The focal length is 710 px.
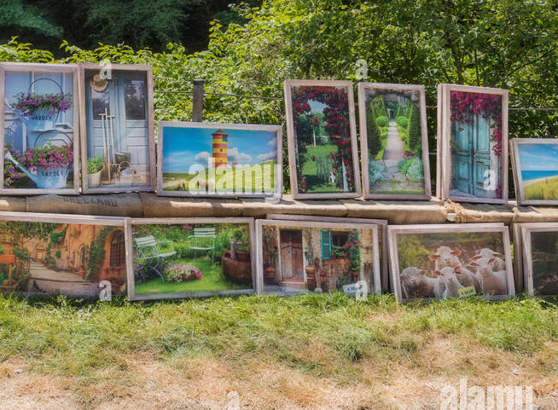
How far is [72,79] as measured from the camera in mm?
4734

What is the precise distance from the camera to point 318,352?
3815 mm

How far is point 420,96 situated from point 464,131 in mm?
419

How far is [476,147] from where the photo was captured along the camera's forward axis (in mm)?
5400

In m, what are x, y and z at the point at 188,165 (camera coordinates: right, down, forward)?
(-0.63, -0.27, 4.87)

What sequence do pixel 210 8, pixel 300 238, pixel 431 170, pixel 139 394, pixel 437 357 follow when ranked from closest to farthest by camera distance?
pixel 139 394 < pixel 437 357 < pixel 300 238 < pixel 431 170 < pixel 210 8

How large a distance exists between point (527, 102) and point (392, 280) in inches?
100

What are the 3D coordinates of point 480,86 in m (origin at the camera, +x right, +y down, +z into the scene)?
(1.63, -0.96, 5.88)

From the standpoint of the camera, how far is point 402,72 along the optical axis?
6328 millimetres

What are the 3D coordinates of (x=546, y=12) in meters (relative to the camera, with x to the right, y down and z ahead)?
(2.19, -1.59, 6.02)

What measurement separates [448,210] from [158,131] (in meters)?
2.11

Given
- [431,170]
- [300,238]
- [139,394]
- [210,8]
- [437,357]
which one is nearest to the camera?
[139,394]

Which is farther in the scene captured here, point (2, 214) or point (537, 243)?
point (537, 243)

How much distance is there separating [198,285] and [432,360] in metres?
1.57

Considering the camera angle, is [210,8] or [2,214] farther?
[210,8]

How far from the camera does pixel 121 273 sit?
449cm

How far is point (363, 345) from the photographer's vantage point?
392cm

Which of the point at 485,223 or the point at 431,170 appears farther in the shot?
the point at 431,170

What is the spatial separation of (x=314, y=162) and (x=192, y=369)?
2072 millimetres

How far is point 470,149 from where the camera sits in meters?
5.39

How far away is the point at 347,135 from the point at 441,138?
27.0 inches

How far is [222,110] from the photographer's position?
21.2ft

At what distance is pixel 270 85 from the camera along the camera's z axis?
646cm
